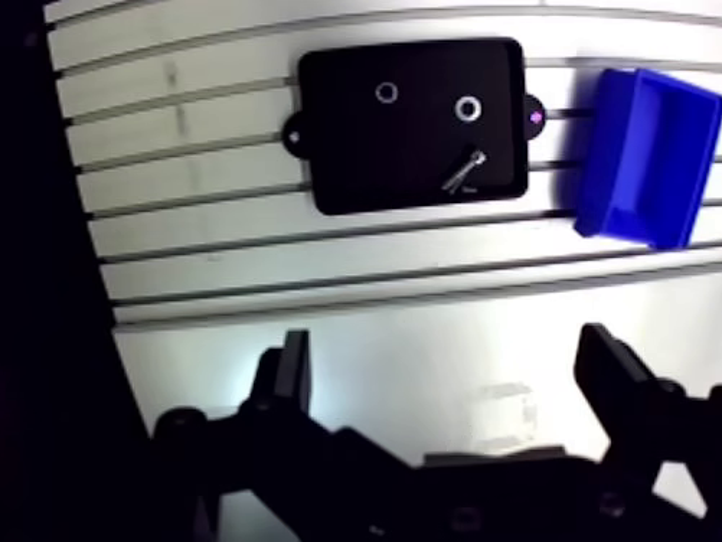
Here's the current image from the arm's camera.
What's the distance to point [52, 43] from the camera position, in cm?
~44.5 centimetres
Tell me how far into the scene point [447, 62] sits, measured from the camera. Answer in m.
~0.461 metres
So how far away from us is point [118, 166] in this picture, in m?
~0.500 metres
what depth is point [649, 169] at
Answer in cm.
~50.7 centimetres
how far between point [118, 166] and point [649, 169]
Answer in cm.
~53.3 centimetres
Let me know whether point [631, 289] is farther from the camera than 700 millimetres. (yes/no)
no
